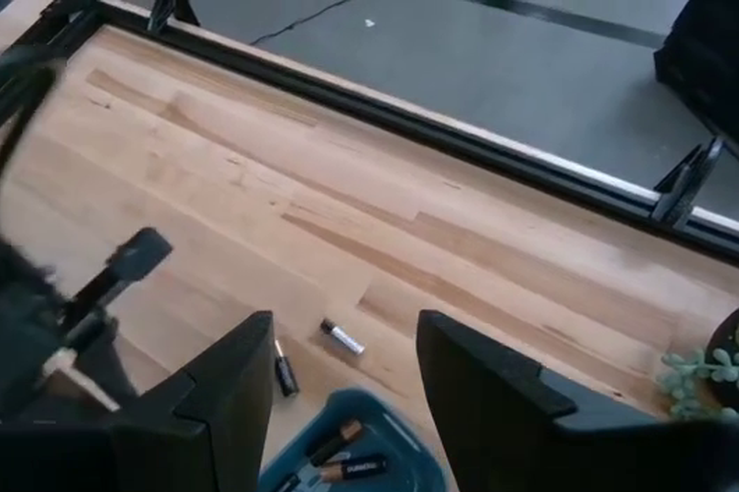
Question: If the gripper sweeps from the far right of the camera view to the far left, does it pass the potted succulent after or before passing its current position?
Answer: before

Question: To crop away whatever lies beyond the potted succulent, on the side opposite the copper-topped battery at (x=331, y=445), which edge of the image would you trim, left or right?
Answer: right

Question: Rotate this image 180 degrees: would the potted succulent then appear lower than the copper-topped battery at (x=331, y=445)?
Answer: yes

